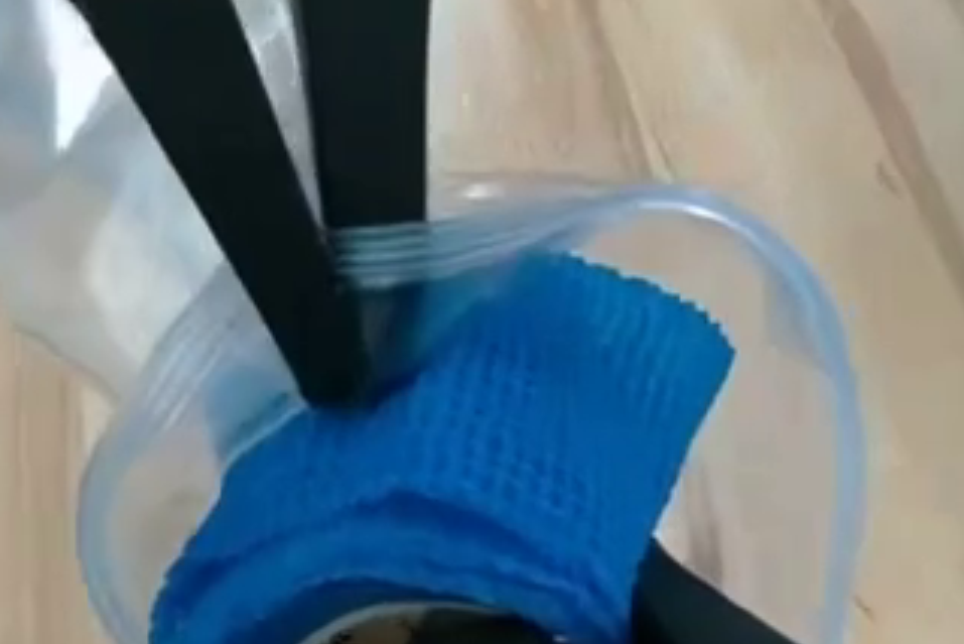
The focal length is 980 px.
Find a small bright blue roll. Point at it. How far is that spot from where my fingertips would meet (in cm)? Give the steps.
Where the fingertips would meet: pixel (575, 587), depth: about 10.9 cm
Small bright blue roll: pixel (475, 491), depth: about 8.7 cm
Ahead = object depth - fingertip depth = 8.7 - 10.9 = -2.2 cm
Right of the fingertips: about -1.1 cm
Down from the fingertips: about -1.2 cm
Total distance = sqrt(ahead^2 + right^2 + down^2) = sqrt((-2.2)^2 + (-1.1)^2 + (-1.2)^2) = 2.7 cm
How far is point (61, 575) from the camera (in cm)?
30.3
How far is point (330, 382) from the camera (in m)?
0.09
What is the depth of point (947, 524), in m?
0.32
